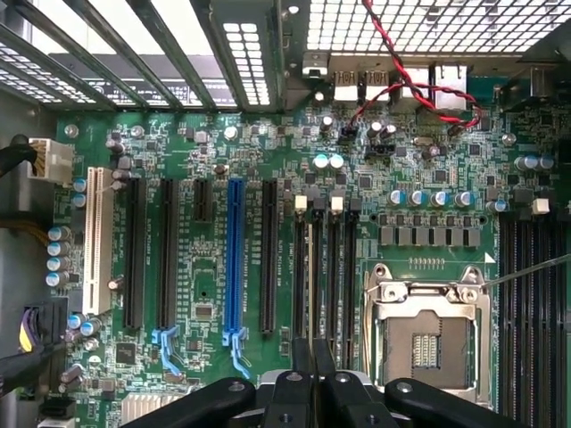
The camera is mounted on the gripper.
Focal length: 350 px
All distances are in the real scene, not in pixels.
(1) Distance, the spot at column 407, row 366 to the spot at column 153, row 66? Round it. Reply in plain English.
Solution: Somewhere around 10 in.
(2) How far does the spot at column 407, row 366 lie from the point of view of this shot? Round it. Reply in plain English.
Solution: Estimated at 8 in.
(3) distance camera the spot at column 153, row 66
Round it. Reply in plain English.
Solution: 9 in.
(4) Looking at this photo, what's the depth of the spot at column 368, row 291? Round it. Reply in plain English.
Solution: Depth: 8 in.
